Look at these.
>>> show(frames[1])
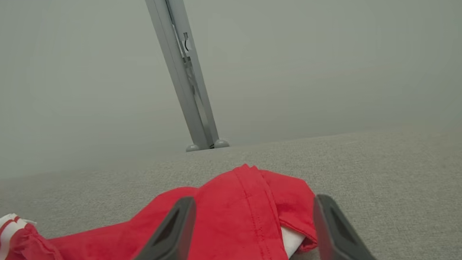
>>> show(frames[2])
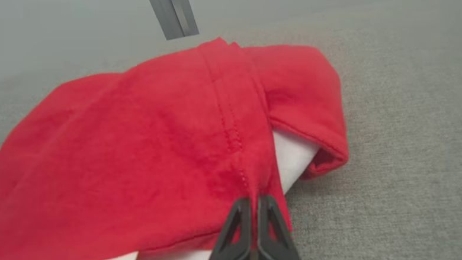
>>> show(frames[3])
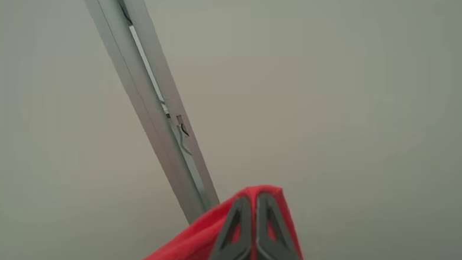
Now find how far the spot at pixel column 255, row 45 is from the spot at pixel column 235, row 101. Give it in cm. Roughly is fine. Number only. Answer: 8
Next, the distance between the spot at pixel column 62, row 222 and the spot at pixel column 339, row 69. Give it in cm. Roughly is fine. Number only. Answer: 58
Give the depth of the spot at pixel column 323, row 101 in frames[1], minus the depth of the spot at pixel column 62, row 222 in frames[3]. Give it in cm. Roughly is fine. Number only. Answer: 10
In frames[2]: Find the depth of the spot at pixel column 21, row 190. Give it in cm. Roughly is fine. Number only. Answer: 12
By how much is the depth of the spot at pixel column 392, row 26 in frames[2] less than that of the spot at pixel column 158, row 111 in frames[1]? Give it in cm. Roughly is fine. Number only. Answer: 51
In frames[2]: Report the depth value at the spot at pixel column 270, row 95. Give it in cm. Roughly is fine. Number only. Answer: 13
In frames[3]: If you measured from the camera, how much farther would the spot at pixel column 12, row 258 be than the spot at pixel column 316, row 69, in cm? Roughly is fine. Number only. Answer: 25
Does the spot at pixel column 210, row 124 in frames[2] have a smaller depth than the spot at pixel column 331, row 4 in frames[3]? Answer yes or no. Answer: Yes
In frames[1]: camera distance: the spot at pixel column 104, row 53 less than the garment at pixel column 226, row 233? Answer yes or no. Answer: No
